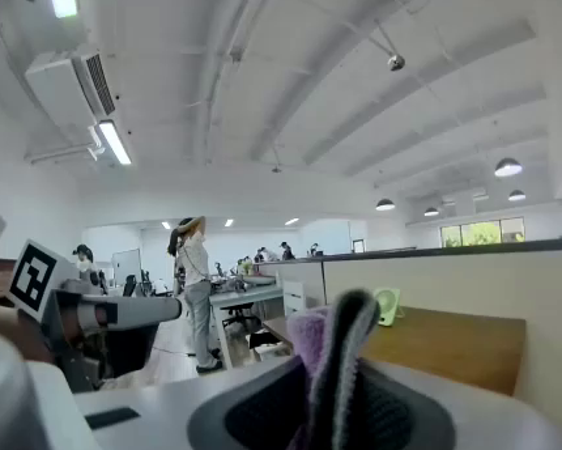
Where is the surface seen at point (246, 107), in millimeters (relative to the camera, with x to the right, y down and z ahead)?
(-656, -2017, 3328)

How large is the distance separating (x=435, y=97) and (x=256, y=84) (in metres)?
3.03

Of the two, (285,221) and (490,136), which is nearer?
(490,136)

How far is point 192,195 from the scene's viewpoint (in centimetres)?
469.2

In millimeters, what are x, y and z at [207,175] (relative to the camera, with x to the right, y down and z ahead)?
(-1765, -1174, 4777)

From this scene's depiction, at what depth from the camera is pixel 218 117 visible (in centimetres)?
334.9

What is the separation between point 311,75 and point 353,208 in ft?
12.16

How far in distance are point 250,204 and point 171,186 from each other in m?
1.90

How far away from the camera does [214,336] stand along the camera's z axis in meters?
2.65

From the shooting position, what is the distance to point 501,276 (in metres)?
0.41

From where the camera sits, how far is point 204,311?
1896 mm

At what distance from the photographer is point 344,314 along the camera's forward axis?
0.279ft

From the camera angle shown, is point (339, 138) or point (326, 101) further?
point (339, 138)

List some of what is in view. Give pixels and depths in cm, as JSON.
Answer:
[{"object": "cloth", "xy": [309, 338], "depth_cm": 8.8}, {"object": "fan", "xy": [388, 305], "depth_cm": 66.1}]

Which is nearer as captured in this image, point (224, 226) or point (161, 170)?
point (161, 170)

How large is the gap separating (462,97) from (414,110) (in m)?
0.92

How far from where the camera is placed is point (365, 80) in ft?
9.06

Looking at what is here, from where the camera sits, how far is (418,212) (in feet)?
17.28
